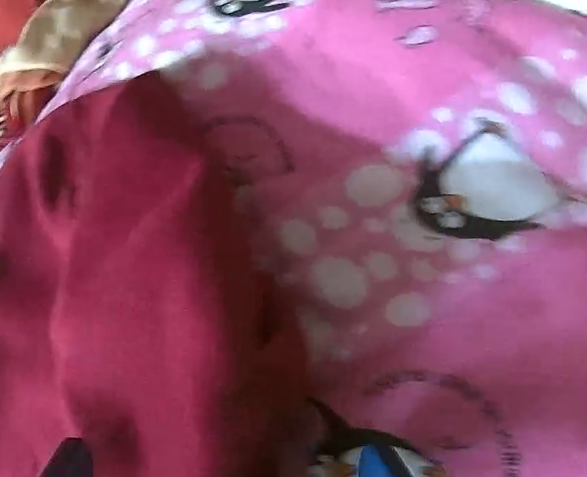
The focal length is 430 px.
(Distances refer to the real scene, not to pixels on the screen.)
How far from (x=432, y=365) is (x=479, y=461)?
0.107 ft

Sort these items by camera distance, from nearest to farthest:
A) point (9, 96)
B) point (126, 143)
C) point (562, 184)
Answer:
1. point (562, 184)
2. point (126, 143)
3. point (9, 96)

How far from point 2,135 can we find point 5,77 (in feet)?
0.187

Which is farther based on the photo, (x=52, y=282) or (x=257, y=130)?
(x=52, y=282)

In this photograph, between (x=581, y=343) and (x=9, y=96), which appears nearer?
(x=581, y=343)

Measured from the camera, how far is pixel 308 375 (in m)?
0.140

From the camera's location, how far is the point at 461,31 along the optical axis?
0.145 m

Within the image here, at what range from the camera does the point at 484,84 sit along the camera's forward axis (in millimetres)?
139

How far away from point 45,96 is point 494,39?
1.044ft

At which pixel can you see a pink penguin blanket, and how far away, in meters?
(531, 271), 0.118 meters

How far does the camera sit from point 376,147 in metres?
0.157

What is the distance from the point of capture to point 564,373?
101 millimetres

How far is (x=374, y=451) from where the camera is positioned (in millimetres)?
97

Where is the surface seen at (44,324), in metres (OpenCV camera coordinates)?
(-0.143, 0.045, 0.215)

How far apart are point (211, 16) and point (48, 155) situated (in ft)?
0.392

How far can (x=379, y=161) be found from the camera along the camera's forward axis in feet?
0.511

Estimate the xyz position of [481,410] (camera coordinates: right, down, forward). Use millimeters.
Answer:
(56, 46, 109)

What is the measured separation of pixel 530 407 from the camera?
10.2 cm
